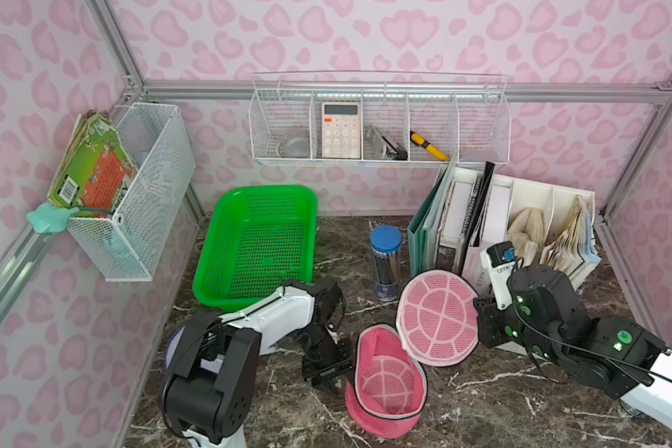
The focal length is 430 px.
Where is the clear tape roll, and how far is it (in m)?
(293, 146), 0.945 m
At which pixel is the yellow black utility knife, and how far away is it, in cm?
(415, 138), 100.6 cm
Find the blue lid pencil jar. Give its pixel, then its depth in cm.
(385, 240), 90.6 cm
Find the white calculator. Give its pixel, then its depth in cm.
(340, 123), 96.1 cm
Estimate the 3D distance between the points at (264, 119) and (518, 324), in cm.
74.5
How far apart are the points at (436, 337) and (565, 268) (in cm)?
28.3
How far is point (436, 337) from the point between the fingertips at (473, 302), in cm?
9.8
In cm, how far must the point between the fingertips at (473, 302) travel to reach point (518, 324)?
14.6
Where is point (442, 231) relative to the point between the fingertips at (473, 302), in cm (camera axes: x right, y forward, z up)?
-3.4, 12.8, 12.6
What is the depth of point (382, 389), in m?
0.90
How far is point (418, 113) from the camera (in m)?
1.04
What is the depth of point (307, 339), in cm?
74.8
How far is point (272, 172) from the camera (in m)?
1.17
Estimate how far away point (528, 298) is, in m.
0.51
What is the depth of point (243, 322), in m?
0.55
